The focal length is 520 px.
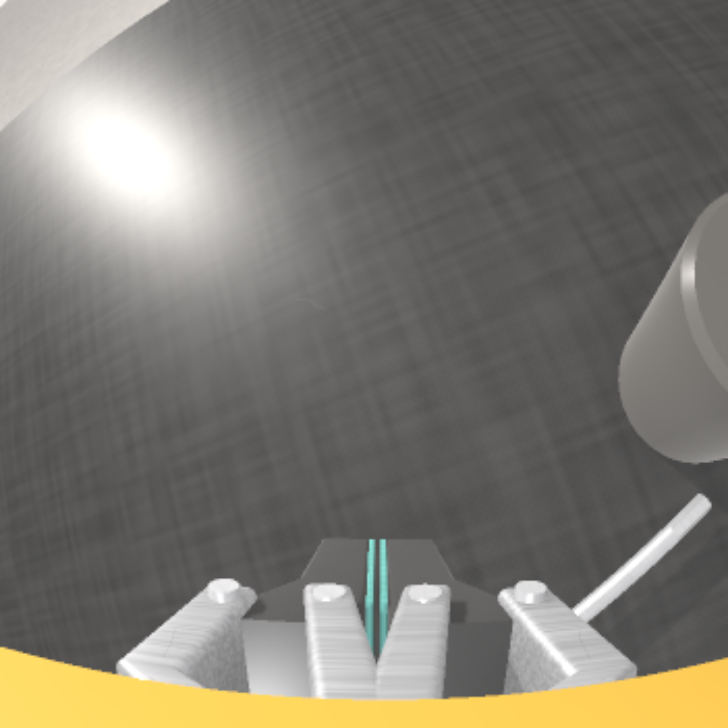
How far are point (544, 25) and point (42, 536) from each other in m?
0.238

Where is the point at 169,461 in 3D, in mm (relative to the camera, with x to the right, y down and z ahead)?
(-55, 27, 138)

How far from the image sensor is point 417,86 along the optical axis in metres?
0.145

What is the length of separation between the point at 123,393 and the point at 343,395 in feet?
0.239

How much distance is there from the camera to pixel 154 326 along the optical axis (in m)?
0.151

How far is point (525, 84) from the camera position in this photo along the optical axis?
5.27 inches

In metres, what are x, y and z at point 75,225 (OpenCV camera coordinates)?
(-0.113, -0.056, 0.179)

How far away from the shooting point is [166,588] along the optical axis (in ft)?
0.421

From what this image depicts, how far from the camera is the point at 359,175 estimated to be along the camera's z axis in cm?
14.2

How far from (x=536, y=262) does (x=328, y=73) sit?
9.8 cm

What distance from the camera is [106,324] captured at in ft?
0.519

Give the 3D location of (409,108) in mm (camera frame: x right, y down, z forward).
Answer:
(13, -77, 143)

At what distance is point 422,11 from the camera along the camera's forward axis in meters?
0.154

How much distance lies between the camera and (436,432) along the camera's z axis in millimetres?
117

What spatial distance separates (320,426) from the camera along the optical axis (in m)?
0.126

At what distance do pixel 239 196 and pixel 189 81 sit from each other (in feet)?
0.240
